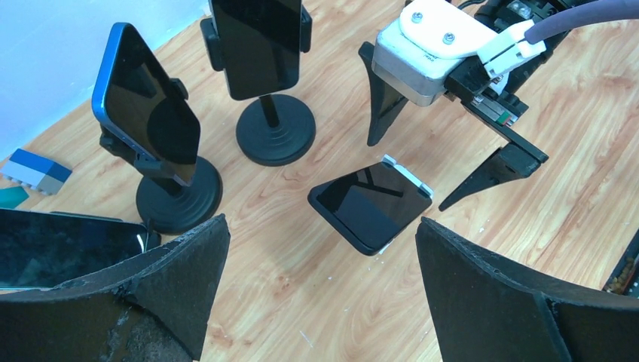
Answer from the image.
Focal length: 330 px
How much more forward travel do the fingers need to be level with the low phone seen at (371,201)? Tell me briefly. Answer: Around 84 millimeters forward.
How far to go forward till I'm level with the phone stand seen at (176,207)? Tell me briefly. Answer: Estimated 156 millimeters.
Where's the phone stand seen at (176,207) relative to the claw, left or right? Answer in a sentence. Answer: For the phone stand seen at (176,207), it's left.
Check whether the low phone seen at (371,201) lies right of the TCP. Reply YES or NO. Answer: YES
